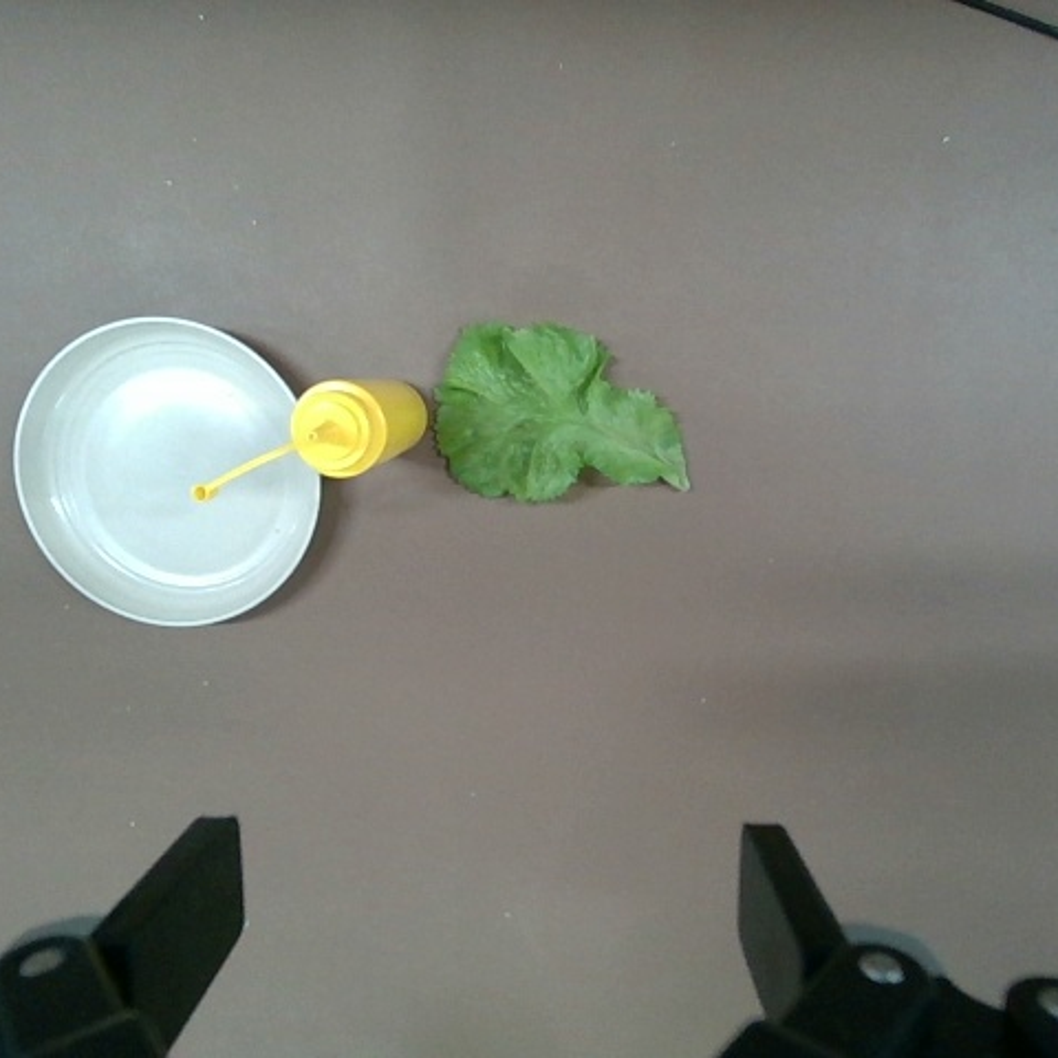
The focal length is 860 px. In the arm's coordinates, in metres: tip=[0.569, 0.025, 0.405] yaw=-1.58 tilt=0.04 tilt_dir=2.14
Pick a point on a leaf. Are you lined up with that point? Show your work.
Leaf: pixel (532, 413)
Going straight down, the gripper lands at: (554, 536)
Offset right in the image ≈ -0.013 m
Offset up in the image ≈ 0.081 m
Image right, in the arm's axes = (cos(yaw), sin(yaw)) = (cos(-1.58), sin(-1.58)) = (-0.009, -1.000)
Image up, in the arm's axes = (-sin(yaw), cos(yaw)) = (1.000, -0.009)
Move = offset right × image right + offset up × image up = -0.013 × (-0.009, -1.000) + 0.081 × (1.000, -0.009) = (0.081, 0.012) m
New position = tip + move = (0.569, 0.025) + (0.081, 0.012) = (0.650, 0.037) m
Distance to move = √(0.081² + 0.012²) = 0.082 m
Lined up (within 0.02 m)? 0.082 ≥ 0.02, so no
